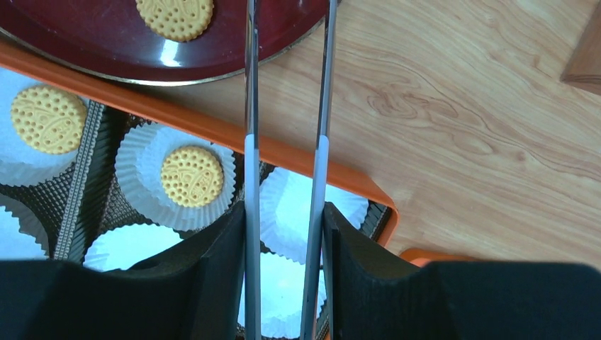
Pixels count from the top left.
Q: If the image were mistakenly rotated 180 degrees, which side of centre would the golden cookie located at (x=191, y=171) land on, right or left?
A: Right.
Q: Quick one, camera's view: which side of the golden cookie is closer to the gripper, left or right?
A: Right.
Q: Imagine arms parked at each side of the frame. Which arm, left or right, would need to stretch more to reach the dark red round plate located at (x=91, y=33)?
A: Right.
